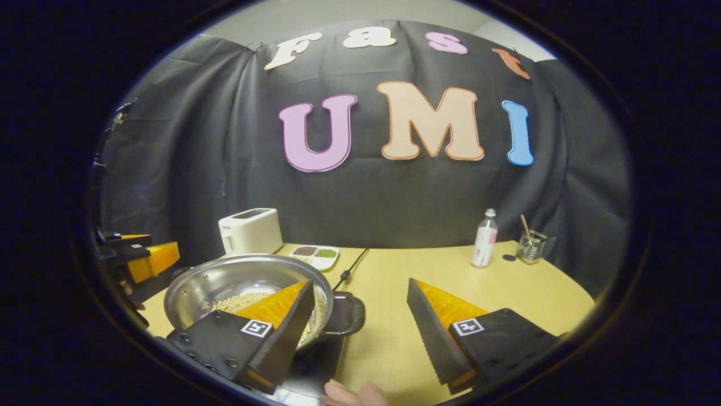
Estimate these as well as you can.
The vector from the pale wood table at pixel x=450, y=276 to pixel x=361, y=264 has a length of 27.1 cm.
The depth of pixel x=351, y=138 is 55.3 cm.
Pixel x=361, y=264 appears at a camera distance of 52.9 cm.
